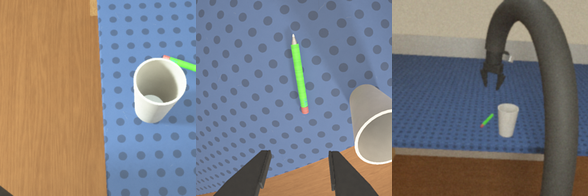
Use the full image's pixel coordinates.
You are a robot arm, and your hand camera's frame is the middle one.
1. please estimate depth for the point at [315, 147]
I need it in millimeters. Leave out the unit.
297
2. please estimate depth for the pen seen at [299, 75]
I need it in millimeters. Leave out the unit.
235
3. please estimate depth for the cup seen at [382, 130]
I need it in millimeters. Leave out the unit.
205
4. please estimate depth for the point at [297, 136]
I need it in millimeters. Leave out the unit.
293
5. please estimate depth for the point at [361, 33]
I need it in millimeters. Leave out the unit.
208
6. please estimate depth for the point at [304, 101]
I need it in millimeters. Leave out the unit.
251
